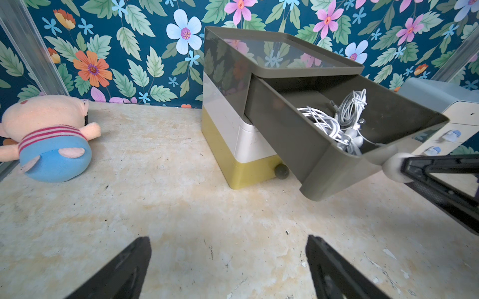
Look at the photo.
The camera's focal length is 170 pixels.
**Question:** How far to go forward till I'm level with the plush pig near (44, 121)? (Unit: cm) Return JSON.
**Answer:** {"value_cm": 20.4}

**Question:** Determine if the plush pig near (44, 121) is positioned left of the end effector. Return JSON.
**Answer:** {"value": true}

